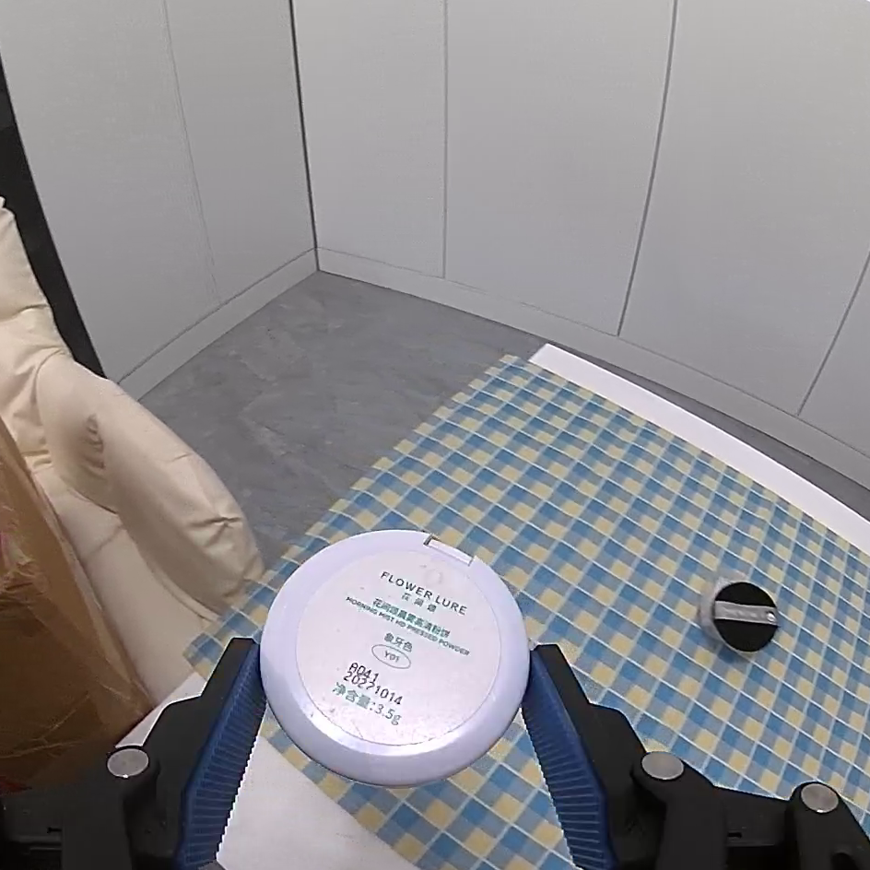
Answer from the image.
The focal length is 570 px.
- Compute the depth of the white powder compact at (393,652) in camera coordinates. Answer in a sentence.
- Measured from the camera, the white powder compact at (393,652) is 0.111 m away.
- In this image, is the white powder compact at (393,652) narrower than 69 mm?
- Yes.
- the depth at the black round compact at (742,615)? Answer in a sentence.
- The camera sees the black round compact at (742,615) at a depth of 0.327 m.
